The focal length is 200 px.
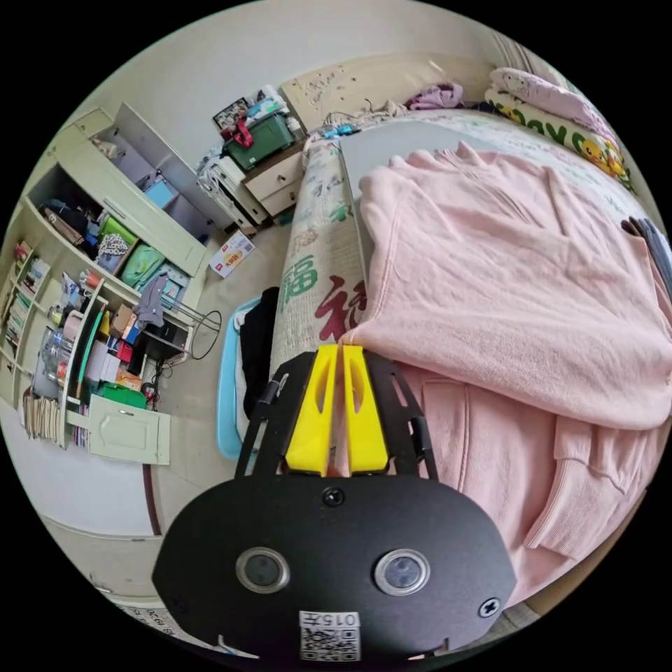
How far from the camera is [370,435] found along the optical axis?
69mm

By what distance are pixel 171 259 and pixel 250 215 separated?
873 millimetres

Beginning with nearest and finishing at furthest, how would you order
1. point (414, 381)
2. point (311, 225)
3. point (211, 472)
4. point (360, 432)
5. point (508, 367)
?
point (360, 432)
point (508, 367)
point (414, 381)
point (311, 225)
point (211, 472)

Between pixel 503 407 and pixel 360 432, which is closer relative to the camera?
pixel 360 432

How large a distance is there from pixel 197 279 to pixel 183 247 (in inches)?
14.98

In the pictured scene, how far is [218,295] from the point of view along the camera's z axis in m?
1.517

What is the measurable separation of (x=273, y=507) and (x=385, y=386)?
0.224 ft

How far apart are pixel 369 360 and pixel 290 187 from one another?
1692 mm

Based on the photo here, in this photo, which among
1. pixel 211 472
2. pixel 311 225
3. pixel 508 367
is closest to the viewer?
pixel 508 367

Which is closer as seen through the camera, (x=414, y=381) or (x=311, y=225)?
(x=414, y=381)

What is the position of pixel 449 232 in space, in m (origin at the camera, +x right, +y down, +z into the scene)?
(0.137, -0.138, 0.200)

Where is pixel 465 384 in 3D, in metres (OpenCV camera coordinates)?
(0.102, 0.034, 0.137)

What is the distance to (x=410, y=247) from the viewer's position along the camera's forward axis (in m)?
0.189

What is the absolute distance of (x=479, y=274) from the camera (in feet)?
0.543

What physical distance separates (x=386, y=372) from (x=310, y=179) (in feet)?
2.651

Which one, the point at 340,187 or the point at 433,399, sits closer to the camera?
the point at 433,399

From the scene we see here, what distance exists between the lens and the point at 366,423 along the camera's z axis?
0.244 ft

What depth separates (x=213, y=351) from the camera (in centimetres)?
124.4

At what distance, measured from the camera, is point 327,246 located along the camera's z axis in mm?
338

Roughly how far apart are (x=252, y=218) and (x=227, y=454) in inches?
73.13

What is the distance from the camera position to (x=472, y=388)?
5.27 inches

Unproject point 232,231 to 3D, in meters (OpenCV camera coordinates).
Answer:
(-1.396, -1.446, 2.089)

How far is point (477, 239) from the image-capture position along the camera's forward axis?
19.1 cm
